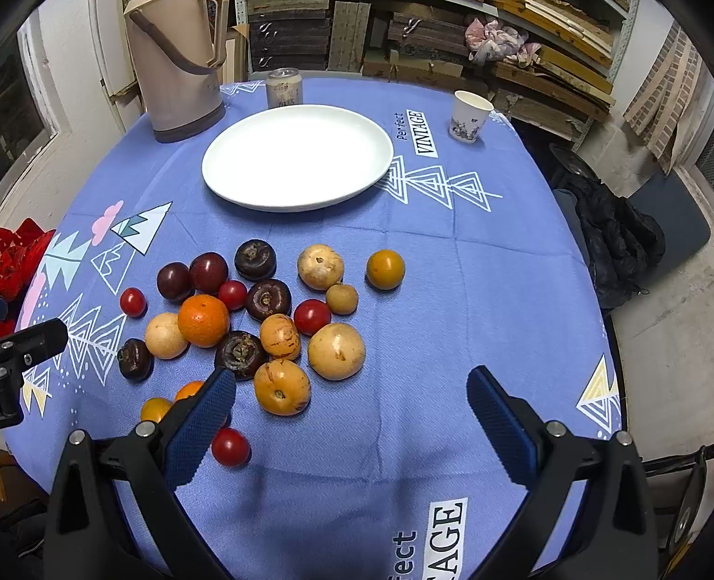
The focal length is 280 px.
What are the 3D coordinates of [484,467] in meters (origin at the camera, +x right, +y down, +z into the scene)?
(0.114, 0.156, 0.195)

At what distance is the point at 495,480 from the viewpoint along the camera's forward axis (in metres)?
0.189

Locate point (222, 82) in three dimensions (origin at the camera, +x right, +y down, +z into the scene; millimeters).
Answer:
(-637, -996, 968)

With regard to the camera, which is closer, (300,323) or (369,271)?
(300,323)

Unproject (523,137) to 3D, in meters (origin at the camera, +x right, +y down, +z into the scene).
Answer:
(0.897, -0.816, 1.157)

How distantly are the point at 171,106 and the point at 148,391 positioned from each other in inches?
18.01

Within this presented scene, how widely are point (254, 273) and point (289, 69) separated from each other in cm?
39.0

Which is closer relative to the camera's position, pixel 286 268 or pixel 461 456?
pixel 461 456

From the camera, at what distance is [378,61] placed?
1.014 metres

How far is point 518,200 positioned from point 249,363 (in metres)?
0.419

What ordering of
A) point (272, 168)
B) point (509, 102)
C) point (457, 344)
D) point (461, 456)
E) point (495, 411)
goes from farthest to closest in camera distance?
point (509, 102)
point (272, 168)
point (457, 344)
point (461, 456)
point (495, 411)

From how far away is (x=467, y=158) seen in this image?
40.7 centimetres

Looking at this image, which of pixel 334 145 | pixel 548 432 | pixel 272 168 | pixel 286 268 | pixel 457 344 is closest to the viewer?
pixel 548 432

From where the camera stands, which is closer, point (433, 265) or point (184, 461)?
point (184, 461)

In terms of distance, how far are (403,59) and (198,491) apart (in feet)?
4.986

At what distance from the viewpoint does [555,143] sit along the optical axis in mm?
1144

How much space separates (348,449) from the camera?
0.657ft

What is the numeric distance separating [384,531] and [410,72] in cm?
150.6

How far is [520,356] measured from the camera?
9.81 inches

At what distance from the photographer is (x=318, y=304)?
0.236 meters

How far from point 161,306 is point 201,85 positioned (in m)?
0.395

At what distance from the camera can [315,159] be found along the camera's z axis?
35.8 centimetres

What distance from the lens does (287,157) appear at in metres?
0.358
